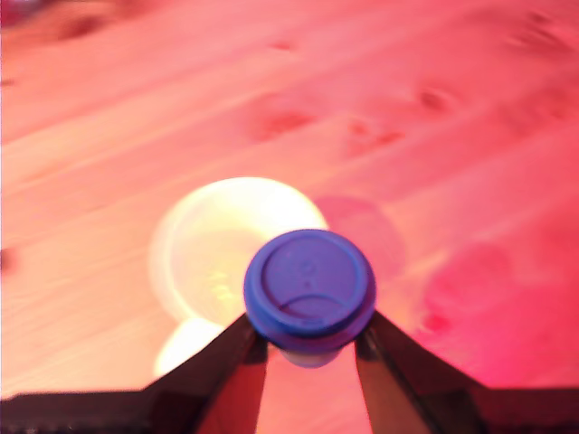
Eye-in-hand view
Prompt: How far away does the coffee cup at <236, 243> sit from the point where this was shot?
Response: 10 inches

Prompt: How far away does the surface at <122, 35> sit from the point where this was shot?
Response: 15 inches

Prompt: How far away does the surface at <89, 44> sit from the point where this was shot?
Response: 15 inches

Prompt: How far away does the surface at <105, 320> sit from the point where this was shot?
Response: 10 inches

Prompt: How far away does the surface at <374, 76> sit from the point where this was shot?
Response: 14 inches

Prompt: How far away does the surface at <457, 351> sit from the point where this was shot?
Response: 10 inches

